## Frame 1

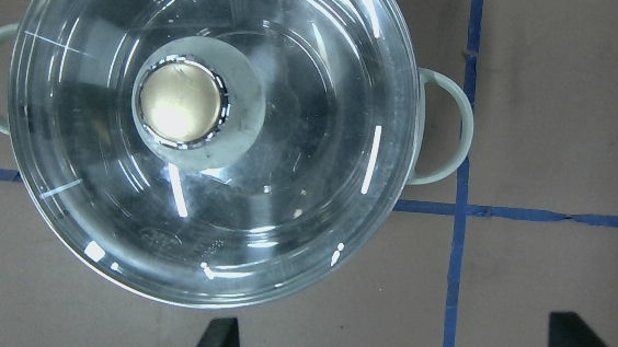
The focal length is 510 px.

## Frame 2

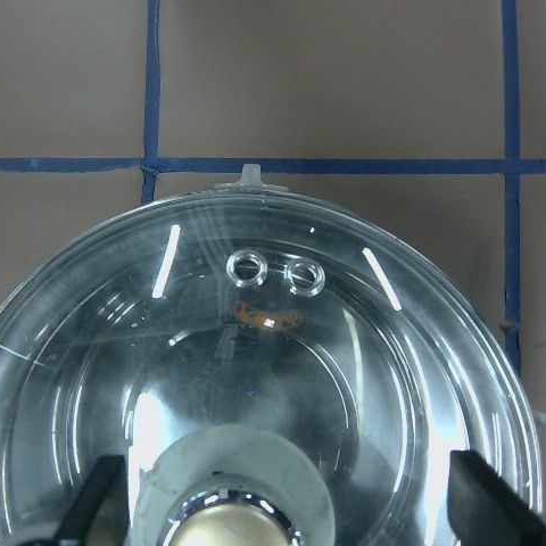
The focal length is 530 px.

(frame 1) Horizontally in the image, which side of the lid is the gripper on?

right

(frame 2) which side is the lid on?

left

